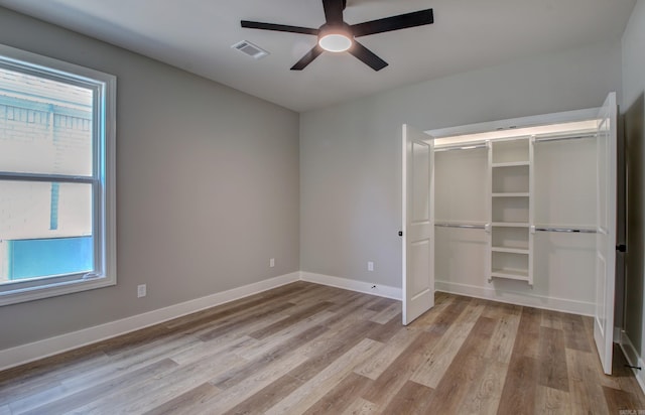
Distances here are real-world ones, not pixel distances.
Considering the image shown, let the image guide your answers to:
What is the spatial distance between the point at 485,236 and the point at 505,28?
254cm

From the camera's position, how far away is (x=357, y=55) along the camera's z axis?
2.53m

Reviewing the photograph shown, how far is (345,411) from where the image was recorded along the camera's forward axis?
1941mm

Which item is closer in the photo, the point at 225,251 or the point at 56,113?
the point at 56,113

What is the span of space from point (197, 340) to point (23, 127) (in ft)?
7.71

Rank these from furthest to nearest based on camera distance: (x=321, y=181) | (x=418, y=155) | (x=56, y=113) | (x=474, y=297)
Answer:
(x=321, y=181) > (x=474, y=297) > (x=418, y=155) > (x=56, y=113)

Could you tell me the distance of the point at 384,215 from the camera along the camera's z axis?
438cm

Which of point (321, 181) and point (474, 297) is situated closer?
point (474, 297)

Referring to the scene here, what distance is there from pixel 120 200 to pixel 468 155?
4.30 metres

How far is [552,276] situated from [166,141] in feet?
15.7

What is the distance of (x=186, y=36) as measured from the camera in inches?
113

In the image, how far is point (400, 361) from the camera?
2561 mm

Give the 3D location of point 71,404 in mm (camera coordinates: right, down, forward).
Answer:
(-1637, 1283, 2023)

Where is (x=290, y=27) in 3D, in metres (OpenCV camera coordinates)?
(-0.22, -1.24, 2.14)

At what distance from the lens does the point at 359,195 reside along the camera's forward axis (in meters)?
4.64

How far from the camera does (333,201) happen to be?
4910 mm

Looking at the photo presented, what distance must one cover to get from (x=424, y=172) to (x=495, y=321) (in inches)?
71.6

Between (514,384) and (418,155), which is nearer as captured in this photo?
(514,384)

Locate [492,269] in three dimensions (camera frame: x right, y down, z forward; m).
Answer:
(2.27, 0.83, 4.16)

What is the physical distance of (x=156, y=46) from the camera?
3.06 m

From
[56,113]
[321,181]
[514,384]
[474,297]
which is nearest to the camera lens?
[514,384]

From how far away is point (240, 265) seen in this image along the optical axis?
4273 mm

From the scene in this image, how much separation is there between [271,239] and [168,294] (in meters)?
1.67
